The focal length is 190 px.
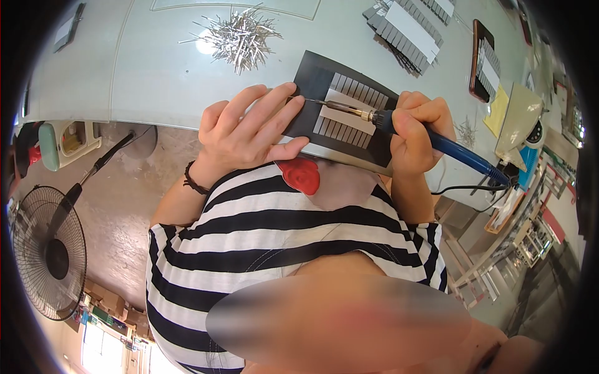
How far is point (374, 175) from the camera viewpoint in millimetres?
253

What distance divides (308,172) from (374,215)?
0.097 metres

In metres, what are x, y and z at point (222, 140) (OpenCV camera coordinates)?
(-0.076, -0.049, 0.171)

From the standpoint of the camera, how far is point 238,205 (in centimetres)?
19.9

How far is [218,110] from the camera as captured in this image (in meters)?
0.153

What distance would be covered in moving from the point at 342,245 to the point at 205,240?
0.148 m

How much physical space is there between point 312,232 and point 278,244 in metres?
0.039

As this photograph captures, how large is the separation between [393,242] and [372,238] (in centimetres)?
3.3

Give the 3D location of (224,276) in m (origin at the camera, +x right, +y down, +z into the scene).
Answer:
(-0.072, 0.081, 0.159)

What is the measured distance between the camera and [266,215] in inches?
7.70

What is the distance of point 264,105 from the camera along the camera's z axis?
0.157 m

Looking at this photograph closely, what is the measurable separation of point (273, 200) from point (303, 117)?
0.102 m

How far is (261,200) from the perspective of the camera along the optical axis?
0.201 metres

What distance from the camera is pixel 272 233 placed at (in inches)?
7.44

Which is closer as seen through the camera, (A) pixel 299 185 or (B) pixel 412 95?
(B) pixel 412 95

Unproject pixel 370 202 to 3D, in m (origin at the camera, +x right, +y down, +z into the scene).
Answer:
(0.084, 0.014, 0.222)

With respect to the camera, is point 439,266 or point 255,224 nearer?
point 255,224

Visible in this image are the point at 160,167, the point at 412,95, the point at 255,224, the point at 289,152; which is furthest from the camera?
the point at 160,167

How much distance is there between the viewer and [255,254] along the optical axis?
0.173m

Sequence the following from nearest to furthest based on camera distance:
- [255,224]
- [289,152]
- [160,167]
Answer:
[255,224], [289,152], [160,167]

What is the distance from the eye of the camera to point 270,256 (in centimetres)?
17.9

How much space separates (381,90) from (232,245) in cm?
24.5
